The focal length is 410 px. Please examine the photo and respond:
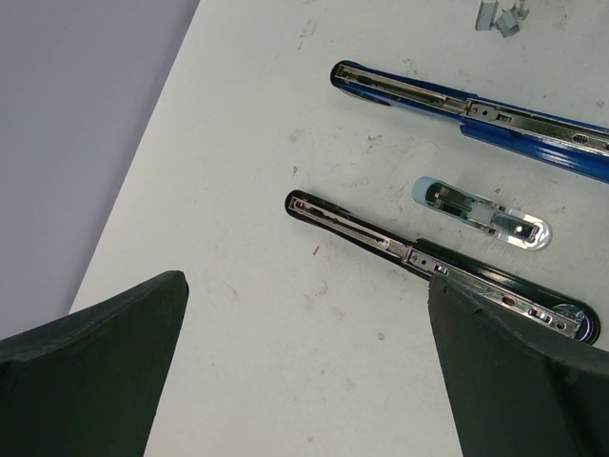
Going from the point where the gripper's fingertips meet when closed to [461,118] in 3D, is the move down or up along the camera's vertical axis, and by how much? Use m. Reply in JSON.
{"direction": "up", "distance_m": 0.108}

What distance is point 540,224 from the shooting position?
0.312 meters

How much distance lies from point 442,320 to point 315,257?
0.308m

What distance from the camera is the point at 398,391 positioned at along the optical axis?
37.1 centimetres

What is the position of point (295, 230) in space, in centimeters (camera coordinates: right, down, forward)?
(-0.9, 0.3, 45.1)

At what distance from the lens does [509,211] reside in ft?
1.056

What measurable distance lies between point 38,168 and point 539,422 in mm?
630

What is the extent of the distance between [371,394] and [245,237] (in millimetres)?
225

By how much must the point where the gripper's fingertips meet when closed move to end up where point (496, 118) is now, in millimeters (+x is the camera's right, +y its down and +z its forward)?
(150, -105, 167)

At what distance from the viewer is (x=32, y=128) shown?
52.2 cm

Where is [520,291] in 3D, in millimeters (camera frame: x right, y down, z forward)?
(168, 49, 311)

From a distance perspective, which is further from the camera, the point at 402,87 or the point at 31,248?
the point at 31,248

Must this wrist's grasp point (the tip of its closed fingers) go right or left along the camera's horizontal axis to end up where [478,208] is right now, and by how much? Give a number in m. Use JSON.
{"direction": "right", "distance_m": 0.138}

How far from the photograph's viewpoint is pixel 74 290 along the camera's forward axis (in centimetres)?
69.8

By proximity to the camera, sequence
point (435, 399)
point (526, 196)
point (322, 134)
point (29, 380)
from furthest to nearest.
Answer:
point (322, 134)
point (435, 399)
point (526, 196)
point (29, 380)

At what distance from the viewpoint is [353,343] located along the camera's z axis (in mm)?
401

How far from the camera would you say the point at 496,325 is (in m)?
0.092

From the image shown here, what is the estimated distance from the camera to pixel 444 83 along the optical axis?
1.208 feet

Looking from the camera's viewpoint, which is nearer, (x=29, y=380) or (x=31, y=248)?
(x=29, y=380)

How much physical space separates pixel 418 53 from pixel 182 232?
364mm

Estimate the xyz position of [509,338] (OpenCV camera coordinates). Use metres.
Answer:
(0.043, 0.023, 0.084)

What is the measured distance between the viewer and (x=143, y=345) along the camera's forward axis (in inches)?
4.50

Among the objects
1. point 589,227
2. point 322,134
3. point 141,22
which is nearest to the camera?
point 589,227

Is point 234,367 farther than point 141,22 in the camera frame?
No

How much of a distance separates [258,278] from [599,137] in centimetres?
34.8

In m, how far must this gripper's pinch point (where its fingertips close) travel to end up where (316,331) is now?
0.291

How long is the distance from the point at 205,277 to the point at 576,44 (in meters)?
0.450
